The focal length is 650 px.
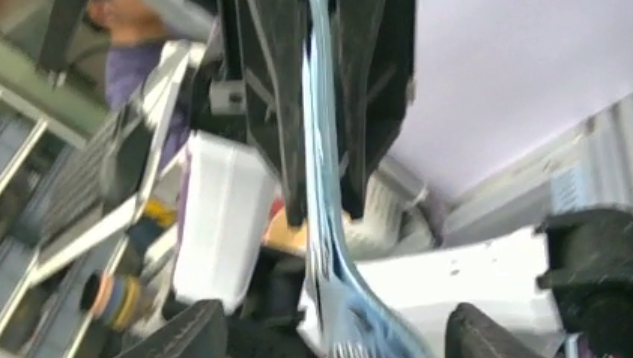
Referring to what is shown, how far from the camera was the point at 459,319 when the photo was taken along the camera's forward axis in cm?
12.8

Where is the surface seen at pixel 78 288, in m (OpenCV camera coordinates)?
(-1.360, 0.630, 3.744)

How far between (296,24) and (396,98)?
5.9 cm

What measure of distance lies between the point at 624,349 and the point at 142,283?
3.557 meters

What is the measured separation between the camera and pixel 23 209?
3.935 meters

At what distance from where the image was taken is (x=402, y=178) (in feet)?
2.686

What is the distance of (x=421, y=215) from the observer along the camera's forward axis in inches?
32.98

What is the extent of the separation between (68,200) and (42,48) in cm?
19.5

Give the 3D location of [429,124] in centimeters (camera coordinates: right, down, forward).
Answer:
(13.5, -6.4, 77.6)

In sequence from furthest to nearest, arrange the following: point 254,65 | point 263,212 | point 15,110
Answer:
point 15,110
point 263,212
point 254,65

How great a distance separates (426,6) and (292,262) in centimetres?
30.7

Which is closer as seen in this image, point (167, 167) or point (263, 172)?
point (263, 172)

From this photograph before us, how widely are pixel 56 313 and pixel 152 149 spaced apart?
3333 millimetres

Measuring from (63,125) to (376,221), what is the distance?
3789 mm

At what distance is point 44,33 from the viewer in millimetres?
677

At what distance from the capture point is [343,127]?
0.184 metres

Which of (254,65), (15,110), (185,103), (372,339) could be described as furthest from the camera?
(15,110)

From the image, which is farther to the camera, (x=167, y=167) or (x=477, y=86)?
(x=477, y=86)

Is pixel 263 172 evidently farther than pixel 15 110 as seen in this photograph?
No

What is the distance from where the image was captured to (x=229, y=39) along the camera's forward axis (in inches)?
9.87

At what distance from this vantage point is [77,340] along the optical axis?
11.832 ft

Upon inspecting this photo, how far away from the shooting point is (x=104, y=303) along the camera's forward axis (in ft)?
11.326

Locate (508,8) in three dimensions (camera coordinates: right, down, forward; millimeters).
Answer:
(194, -171, 662)
